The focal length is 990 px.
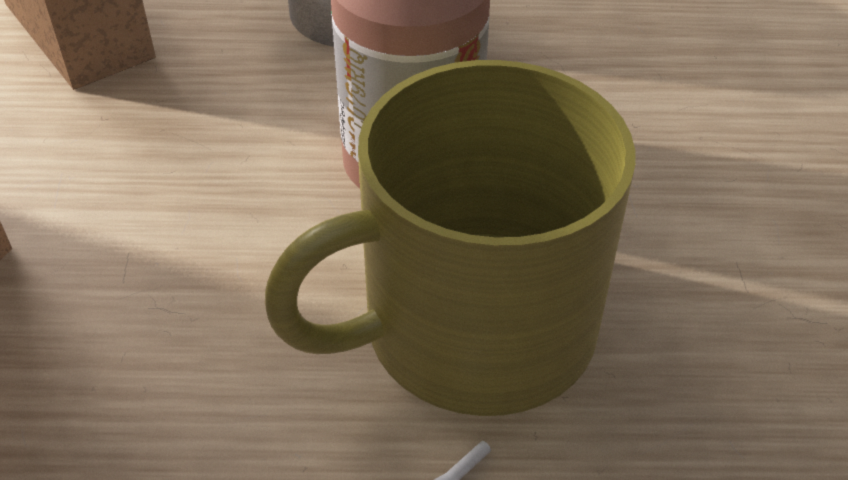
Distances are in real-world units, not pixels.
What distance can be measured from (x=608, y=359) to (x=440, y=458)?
0.072 m

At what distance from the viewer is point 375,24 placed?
1.130ft

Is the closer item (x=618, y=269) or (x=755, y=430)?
(x=755, y=430)

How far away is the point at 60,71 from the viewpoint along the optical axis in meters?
0.459

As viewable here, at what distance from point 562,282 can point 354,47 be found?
0.124m

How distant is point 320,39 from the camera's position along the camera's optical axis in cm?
47.8

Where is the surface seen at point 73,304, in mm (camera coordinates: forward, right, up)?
(369, -130, -24)

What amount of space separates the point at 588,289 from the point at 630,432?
0.194 feet

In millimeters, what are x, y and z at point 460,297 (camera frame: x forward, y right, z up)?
(293, 11, -17)

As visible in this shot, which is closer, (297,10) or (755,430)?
(755,430)

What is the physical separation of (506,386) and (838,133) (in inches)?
8.43

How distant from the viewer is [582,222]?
280 millimetres

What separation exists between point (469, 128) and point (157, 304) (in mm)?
133

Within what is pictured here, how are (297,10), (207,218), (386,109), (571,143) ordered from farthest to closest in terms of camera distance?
1. (297,10)
2. (207,218)
3. (571,143)
4. (386,109)

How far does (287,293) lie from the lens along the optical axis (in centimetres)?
29.7

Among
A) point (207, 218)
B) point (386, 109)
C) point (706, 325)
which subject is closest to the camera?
point (386, 109)

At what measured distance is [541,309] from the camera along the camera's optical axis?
11.73 inches

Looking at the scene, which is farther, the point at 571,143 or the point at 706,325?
the point at 706,325

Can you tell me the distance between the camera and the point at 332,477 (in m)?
0.320

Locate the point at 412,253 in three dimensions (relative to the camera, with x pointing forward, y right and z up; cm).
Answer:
(28.9, -0.3, -0.4)

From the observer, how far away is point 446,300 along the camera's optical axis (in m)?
0.296

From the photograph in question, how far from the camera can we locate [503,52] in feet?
1.562
